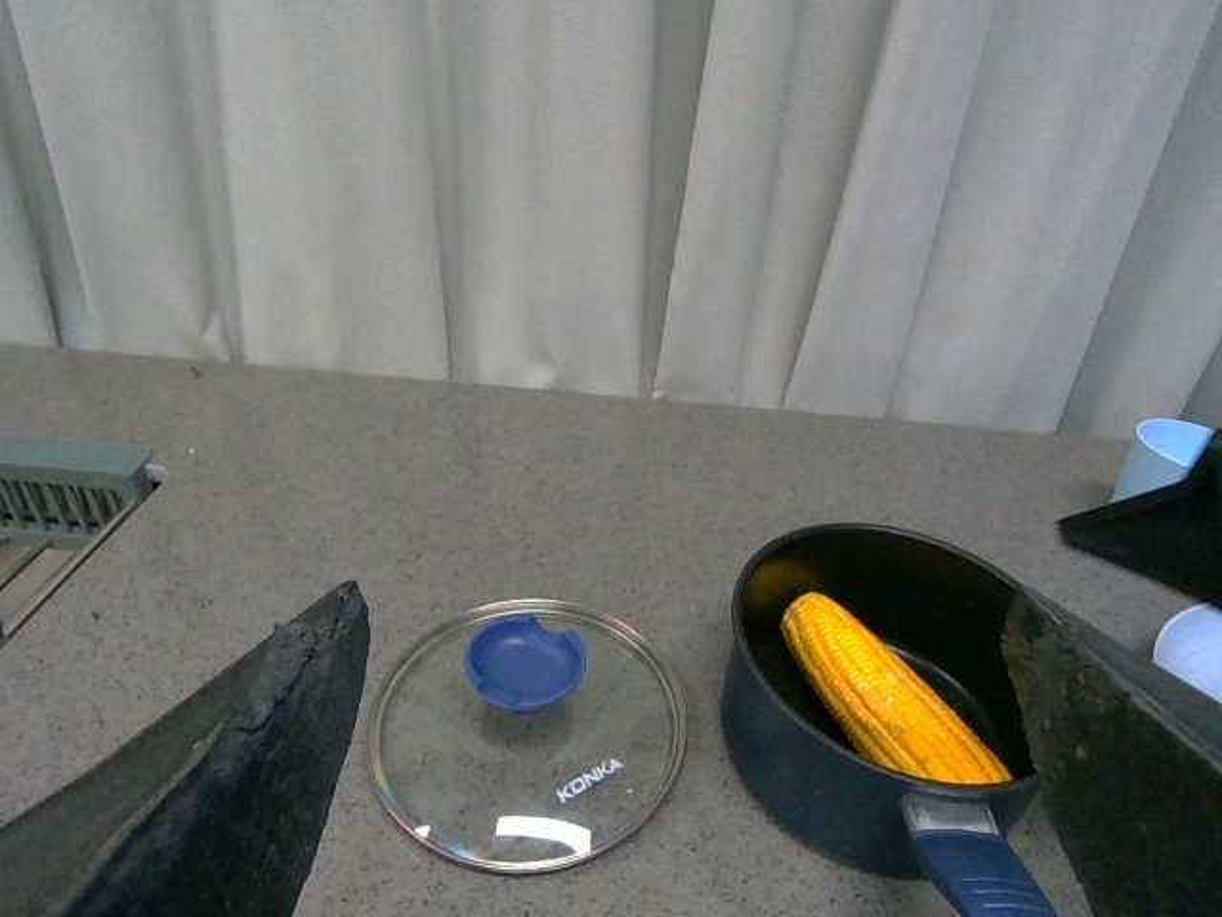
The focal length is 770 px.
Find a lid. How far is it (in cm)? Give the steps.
Position in the image: (527, 726)
Edges: (369, 736), (684, 736)
Size in the image = 684 - 369 = 315 px
Actual size ≈ 16.6 cm
Depth = focal length * actual size / size in the image = 770 * 16.6 / 315 = 40.6 cm
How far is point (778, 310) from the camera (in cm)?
68.3
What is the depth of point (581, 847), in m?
0.355
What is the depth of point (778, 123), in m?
0.587
